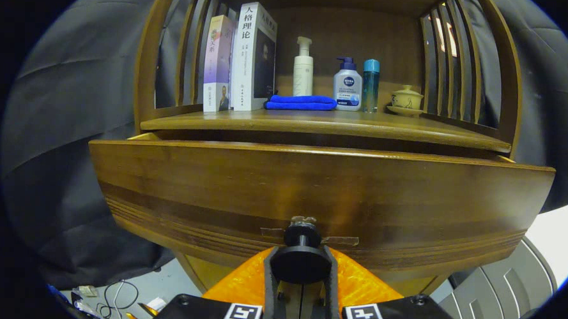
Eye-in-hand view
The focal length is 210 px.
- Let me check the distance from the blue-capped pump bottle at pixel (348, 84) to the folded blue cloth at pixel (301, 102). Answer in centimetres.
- around 11.6 cm
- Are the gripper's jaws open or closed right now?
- They look closed, or nearly so, around the drawer's dark knob.
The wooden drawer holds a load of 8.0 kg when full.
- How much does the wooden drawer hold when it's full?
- 8.0 kg
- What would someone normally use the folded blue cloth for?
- It would normally be used for wiping or drying things.
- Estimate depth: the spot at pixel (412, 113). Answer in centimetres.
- around 39.4 cm
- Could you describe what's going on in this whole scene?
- A gripper with orange parts is at the dark knob of a wooden drawer, which appears to be pulled out a little. On the shelf above are two upright books, a few bottles, a folded blue cloth and a lidded cup on a saucer. Dark fabric hangs in the background on the left.
